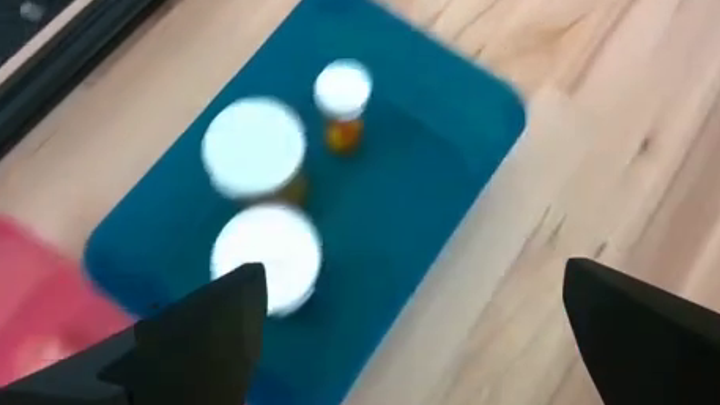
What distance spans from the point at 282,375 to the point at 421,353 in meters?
0.075

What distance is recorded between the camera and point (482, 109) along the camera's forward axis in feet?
0.876

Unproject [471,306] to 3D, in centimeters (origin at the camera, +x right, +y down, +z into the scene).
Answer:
(6.2, 5.8, 28.4)

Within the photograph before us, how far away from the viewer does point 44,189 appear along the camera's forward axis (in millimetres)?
292

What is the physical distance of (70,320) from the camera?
0.271 metres

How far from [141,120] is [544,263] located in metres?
0.253

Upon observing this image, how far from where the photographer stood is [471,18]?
0.337 metres

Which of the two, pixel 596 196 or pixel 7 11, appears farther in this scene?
pixel 7 11

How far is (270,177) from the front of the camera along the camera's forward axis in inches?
9.00

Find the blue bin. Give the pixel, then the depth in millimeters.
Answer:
[426, 175], 303 millimeters

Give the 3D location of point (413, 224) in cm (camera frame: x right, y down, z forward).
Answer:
(3.1, 1.3, 29.4)

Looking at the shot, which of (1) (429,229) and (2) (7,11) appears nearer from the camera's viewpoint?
(1) (429,229)

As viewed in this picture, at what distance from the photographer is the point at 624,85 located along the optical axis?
0.326 meters

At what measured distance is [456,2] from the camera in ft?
1.117

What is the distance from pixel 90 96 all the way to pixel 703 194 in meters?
0.379

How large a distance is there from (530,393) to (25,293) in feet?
0.903

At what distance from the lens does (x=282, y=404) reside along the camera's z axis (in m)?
0.266

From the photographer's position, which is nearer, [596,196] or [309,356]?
[309,356]
